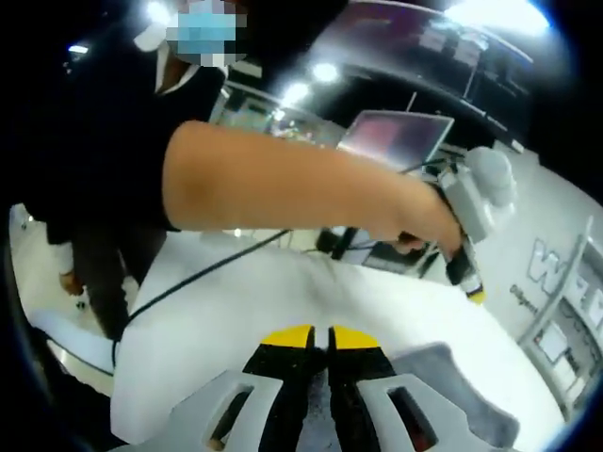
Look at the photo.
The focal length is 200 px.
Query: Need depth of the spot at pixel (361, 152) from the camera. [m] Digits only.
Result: 0.473
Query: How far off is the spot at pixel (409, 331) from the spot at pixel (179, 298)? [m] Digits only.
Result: 0.351
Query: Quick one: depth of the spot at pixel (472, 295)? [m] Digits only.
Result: 0.196
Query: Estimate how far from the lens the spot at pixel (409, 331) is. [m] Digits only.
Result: 0.294
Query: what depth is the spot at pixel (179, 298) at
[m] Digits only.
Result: 0.166
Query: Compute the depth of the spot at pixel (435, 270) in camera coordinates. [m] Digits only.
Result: 2.726
